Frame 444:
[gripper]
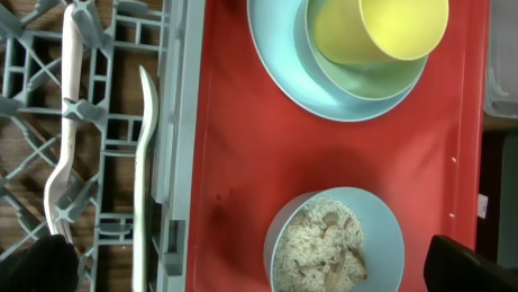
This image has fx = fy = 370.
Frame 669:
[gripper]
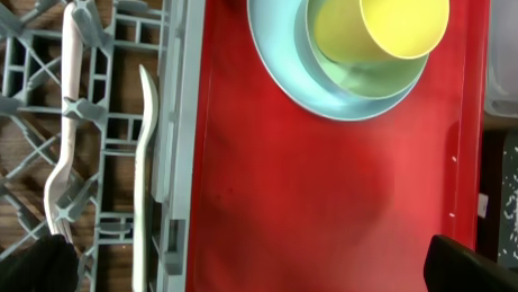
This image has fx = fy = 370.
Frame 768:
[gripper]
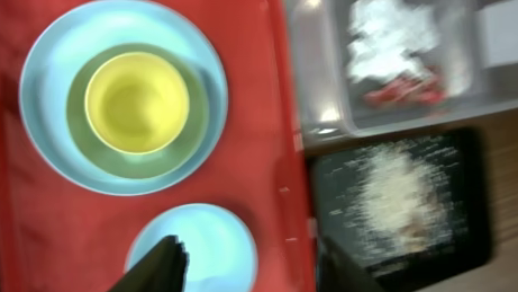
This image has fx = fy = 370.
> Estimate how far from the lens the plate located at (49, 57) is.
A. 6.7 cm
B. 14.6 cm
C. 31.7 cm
C
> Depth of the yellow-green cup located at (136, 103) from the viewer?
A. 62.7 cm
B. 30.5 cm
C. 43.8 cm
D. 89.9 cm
B
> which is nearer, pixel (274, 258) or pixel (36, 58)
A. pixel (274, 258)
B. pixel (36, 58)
B
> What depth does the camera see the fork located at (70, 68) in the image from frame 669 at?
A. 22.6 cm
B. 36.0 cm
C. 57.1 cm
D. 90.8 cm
A
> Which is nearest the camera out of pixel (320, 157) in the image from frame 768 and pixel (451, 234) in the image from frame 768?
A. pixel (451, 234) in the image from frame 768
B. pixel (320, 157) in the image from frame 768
B
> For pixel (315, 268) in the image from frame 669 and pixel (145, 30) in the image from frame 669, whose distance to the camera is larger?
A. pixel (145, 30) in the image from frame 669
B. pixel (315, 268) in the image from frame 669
B
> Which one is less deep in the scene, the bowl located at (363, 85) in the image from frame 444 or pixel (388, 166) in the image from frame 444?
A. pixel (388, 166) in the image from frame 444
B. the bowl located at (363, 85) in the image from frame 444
B
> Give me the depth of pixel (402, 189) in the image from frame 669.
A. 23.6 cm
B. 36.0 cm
B
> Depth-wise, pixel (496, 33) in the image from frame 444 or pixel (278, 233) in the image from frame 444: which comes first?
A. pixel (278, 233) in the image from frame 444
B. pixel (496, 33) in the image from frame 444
A
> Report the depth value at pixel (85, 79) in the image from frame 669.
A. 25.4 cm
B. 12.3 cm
A
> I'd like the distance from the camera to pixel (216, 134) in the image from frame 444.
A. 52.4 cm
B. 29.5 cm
B
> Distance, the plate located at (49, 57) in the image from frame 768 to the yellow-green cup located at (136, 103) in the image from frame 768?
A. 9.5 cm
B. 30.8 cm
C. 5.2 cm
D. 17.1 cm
A
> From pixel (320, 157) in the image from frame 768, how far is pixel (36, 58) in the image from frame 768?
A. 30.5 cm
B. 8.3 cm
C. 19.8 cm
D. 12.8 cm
A
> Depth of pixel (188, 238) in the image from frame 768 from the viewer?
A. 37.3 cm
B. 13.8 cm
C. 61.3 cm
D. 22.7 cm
A
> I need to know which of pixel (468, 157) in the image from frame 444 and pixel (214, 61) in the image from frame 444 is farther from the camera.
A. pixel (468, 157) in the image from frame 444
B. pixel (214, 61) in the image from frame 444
A
